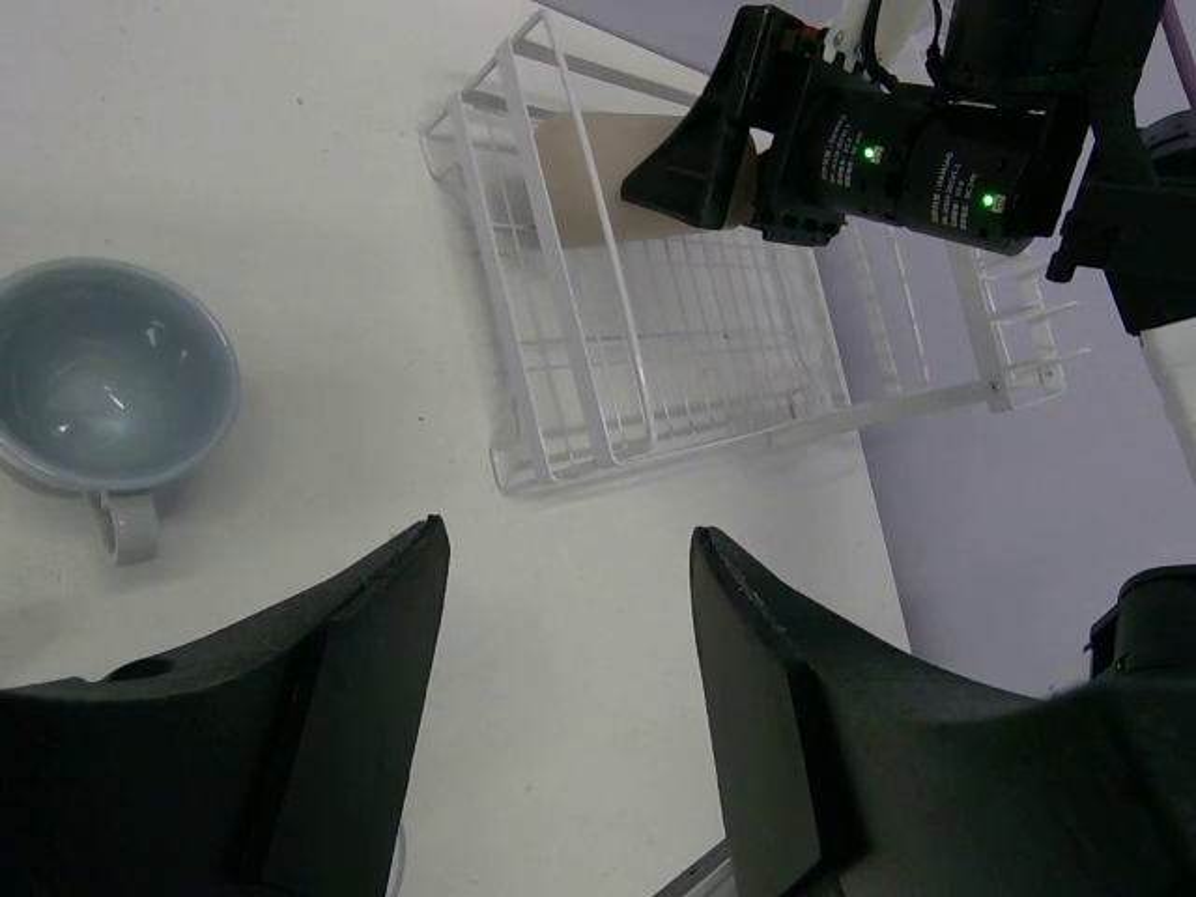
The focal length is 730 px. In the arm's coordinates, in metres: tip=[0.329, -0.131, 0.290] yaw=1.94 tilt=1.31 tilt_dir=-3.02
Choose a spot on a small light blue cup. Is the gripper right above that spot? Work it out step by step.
Small light blue cup: pixel (118, 369)
Where the gripper would land: (189, 629)
Gap right in the image ≈ -0.057 m
Gap up in the image ≈ 0.105 m
Image right, in the arm's axes = (cos(yaw), sin(yaw)) = (cos(1.94), sin(1.94)) = (-0.361, 0.933)
Image up, in the arm's axes = (-sin(yaw), cos(yaw)) = (-0.933, -0.361)
Move = gap right × image right + gap up × image up = -0.057 × (-0.361, 0.933) + 0.105 × (-0.933, -0.361) = (-0.077, -0.091) m
Target = tip + move = (0.329, -0.131) + (-0.077, -0.091) = (0.252, -0.222) m
Distance to move = √((-0.077)² + (-0.091)²) = 0.119 m
Lined up (within 0.02 m)? 0.119 ≥ 0.02, so no
